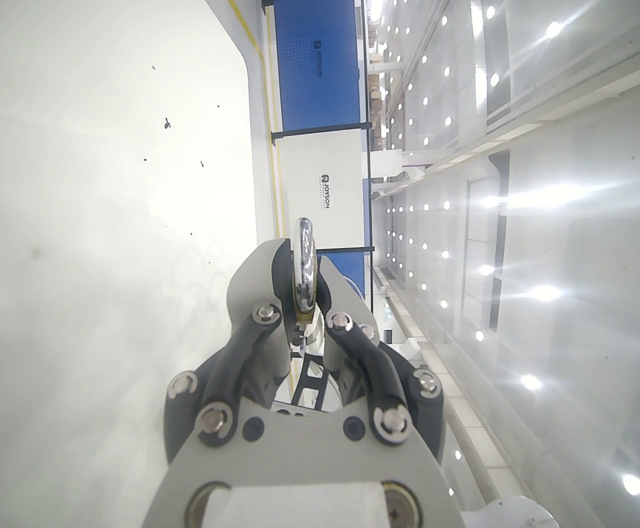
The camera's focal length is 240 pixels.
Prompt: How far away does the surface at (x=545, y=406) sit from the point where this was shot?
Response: 3.41 meters

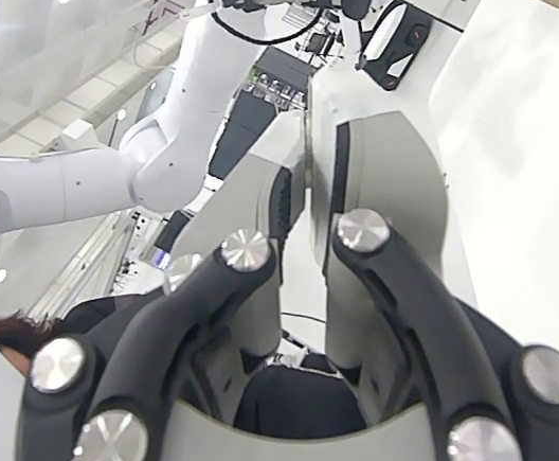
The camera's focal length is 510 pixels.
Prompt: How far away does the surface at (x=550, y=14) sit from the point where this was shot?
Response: 0.40 meters

